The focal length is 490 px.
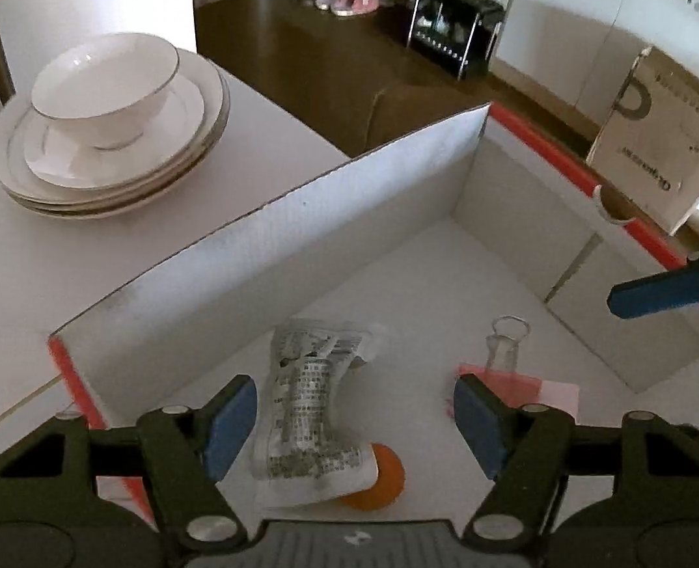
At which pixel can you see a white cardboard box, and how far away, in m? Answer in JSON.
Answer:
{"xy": [297, 239], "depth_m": 0.249}

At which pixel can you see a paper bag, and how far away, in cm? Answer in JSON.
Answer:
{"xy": [668, 154], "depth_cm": 130.4}

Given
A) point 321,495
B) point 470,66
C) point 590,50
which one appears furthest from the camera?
point 470,66

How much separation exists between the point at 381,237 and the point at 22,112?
32.0cm

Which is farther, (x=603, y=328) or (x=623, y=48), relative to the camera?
(x=623, y=48)

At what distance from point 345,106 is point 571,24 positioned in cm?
90.2

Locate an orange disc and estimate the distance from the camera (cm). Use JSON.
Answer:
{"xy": [384, 483], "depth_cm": 23.0}

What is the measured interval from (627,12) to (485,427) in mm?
1749

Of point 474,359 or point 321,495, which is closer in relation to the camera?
point 321,495

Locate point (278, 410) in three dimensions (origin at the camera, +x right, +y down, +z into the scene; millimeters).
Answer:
(-38, 67, 252)

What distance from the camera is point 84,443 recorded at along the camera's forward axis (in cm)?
8.0

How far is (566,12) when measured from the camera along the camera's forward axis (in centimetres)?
144.3

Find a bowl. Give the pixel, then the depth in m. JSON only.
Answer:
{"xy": [108, 128], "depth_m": 0.298}

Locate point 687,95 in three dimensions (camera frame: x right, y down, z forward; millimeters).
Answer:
(1036, -569, 1144)

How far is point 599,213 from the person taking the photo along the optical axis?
0.833 ft

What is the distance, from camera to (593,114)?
5.262 feet

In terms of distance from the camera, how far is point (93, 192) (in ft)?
0.96

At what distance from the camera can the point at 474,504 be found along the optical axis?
249mm

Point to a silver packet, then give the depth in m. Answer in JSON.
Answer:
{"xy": [310, 414], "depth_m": 0.247}

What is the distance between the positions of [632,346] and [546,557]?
0.28 m

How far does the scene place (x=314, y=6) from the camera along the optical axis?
2.09 metres

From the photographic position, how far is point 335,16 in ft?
6.70
